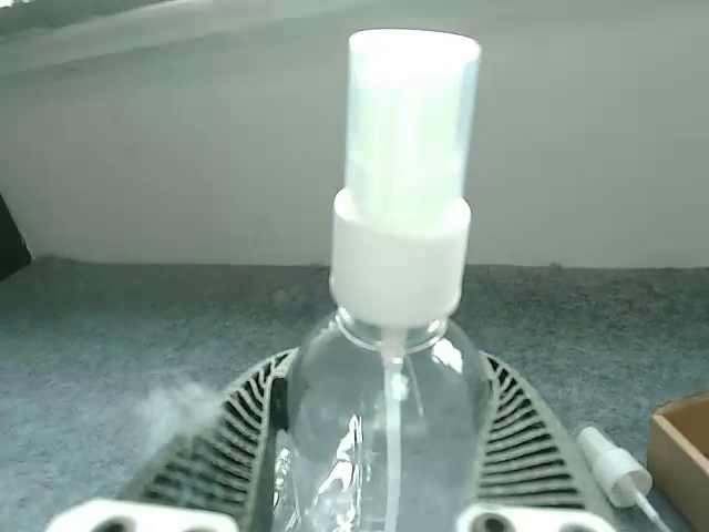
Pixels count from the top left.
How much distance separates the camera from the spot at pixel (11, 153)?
~0.636 metres
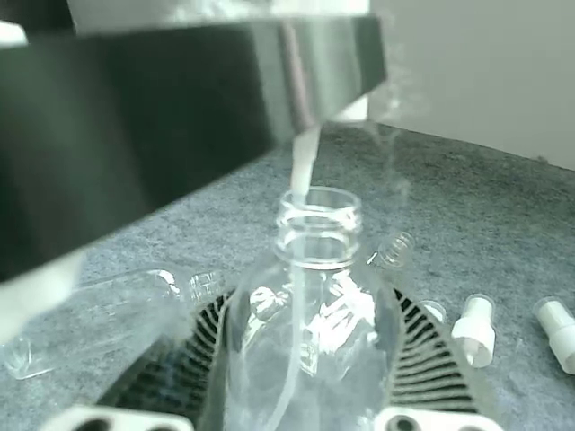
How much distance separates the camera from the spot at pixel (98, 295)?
~0.265 metres
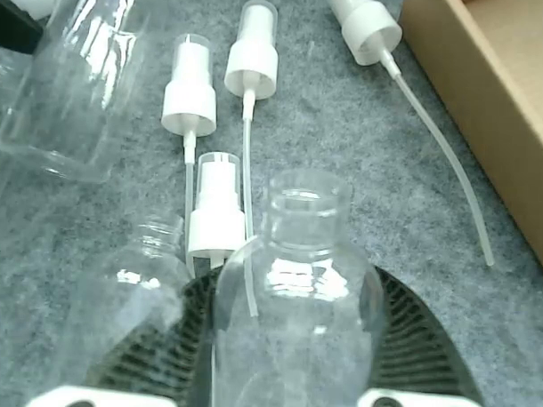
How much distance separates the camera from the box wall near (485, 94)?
~0.152 metres
